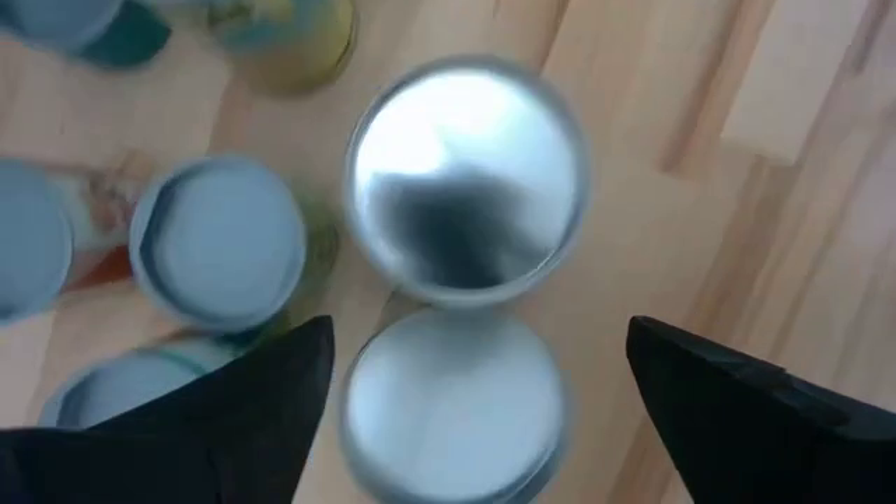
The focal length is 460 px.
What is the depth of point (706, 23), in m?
0.217
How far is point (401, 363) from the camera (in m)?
0.131
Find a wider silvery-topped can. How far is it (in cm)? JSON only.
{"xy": [468, 181], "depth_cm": 12.6}
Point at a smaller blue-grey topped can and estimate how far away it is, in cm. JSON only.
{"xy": [219, 237], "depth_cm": 17.1}
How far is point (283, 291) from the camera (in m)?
0.170
